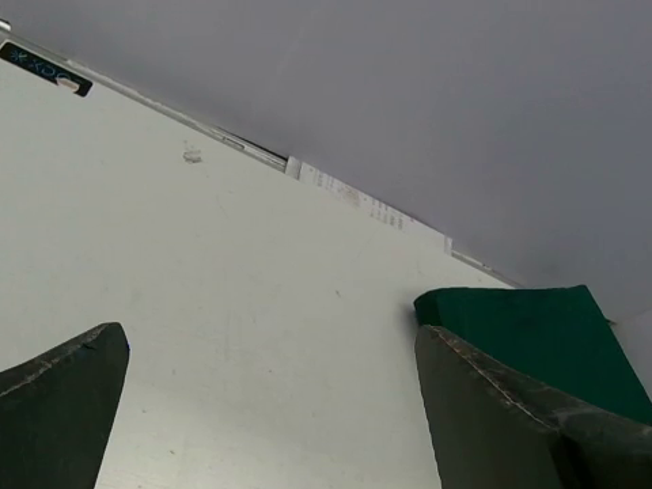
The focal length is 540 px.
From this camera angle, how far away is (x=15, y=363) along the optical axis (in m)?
0.459

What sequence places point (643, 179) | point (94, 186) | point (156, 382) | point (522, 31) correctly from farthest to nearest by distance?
1. point (643, 179)
2. point (522, 31)
3. point (94, 186)
4. point (156, 382)

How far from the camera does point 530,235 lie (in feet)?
3.053

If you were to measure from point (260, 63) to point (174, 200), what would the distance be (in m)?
0.218

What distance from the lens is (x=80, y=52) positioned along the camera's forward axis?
0.707 meters

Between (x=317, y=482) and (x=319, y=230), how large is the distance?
346 millimetres

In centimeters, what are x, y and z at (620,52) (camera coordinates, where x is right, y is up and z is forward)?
(35.3, 23.0, 67.8)

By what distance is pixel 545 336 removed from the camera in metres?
0.808

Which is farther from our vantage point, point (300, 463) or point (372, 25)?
point (372, 25)

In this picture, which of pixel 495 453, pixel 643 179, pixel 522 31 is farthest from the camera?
pixel 643 179

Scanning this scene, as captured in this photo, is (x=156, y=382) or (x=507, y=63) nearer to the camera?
(x=156, y=382)

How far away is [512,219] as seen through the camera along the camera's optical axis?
0.906 meters

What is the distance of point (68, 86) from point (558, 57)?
61.4 cm

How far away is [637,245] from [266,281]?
649mm

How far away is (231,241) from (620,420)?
61.0cm

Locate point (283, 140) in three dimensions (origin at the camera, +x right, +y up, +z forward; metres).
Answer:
(-0.066, 0.156, 0.814)

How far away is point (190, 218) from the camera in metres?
0.655

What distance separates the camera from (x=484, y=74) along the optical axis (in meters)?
0.710

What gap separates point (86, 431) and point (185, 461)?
0.417 meters

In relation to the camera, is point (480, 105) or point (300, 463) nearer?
point (300, 463)

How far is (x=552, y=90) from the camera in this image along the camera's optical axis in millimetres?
721

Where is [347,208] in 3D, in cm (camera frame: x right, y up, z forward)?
(3.1, 5.4, 82.5)

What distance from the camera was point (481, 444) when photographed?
0.101 meters
